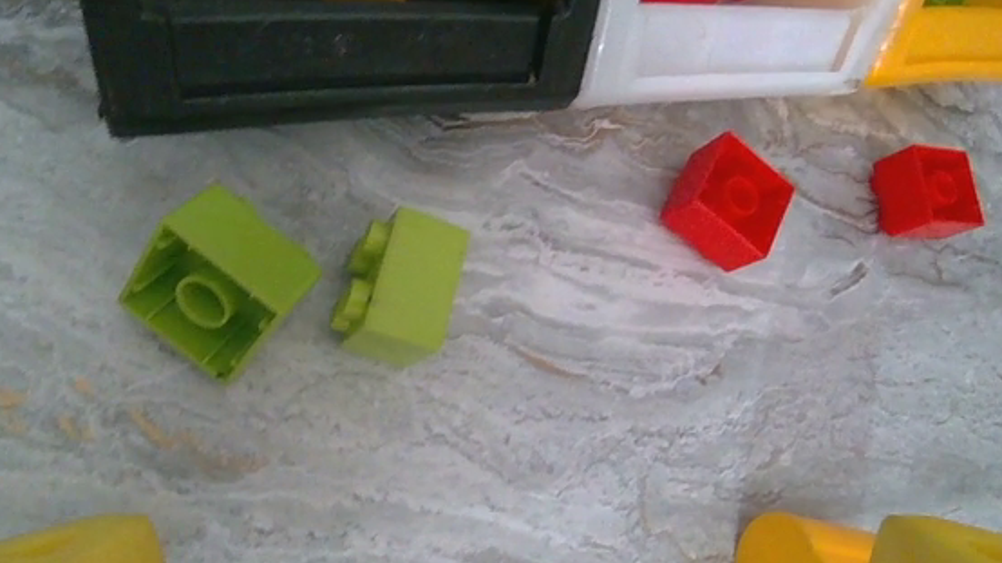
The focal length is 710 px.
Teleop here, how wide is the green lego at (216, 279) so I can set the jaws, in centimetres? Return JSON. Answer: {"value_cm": 3.2}
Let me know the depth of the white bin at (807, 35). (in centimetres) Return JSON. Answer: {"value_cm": 23.1}
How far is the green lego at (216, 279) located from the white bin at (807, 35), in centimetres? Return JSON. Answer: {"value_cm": 19.7}
